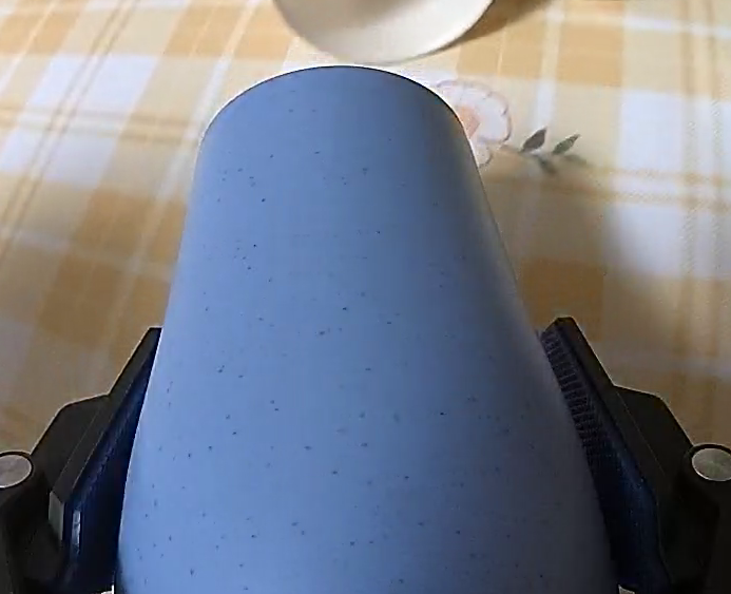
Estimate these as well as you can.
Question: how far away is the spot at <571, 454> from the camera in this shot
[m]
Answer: about 0.078 meters

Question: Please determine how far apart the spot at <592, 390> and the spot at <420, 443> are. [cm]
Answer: about 3.5 centimeters

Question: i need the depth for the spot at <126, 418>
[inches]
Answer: about 3.4 inches

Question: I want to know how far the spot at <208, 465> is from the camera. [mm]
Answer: about 71 millimeters

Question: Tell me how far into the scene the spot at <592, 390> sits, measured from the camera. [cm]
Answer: about 9.1 centimeters

